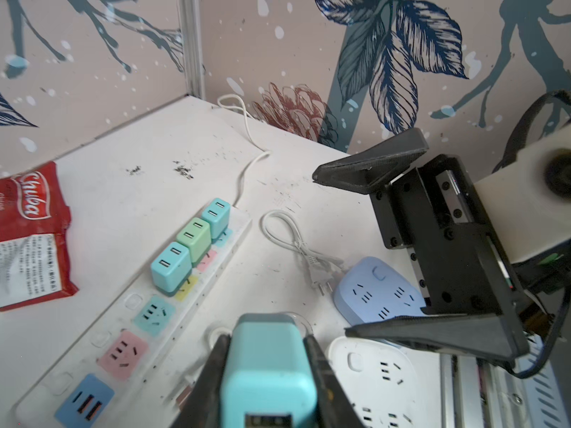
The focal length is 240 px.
Input: At what distance from the camera does the blue plug at <269, 375> appear, in centimetres? A rough figure will do.
Output: Roughly 6 cm.
Input: Report the depth value at the pink socket at <122, 354>. (Unit: centimetres) A rough figure will do.
Output: Estimated at 23 cm.
Input: Distance of the strip at <154, 317> from the lens, in centimetres? A rough figure will do.
Output: About 26 cm from the camera.
